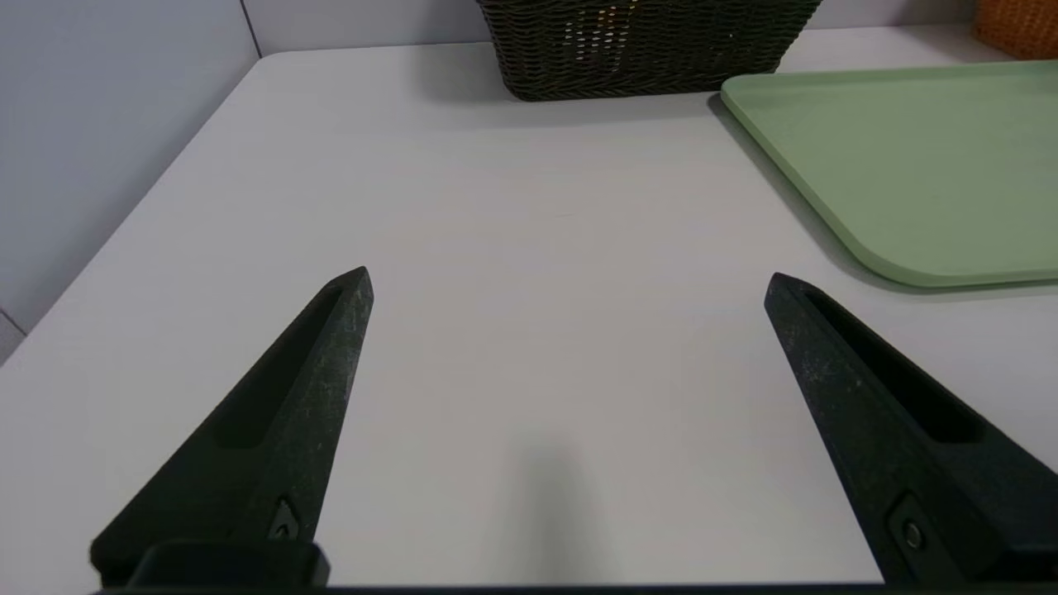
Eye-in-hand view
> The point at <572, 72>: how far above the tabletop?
It's 1.0 inches up.
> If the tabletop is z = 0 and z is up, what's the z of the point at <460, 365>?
Its height is 0.0 inches.
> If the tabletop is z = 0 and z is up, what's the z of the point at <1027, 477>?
Its height is 4.6 inches.
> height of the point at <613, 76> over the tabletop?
It's 0.7 inches up.
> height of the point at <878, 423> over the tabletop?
It's 4.4 inches up.
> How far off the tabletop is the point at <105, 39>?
It's 3.2 inches up.
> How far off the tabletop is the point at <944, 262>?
Its height is 0.0 inches.
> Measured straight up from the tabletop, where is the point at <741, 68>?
Its height is 0.8 inches.
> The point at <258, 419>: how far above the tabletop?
It's 4.6 inches up.
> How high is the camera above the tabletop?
The camera is at 7.2 inches.
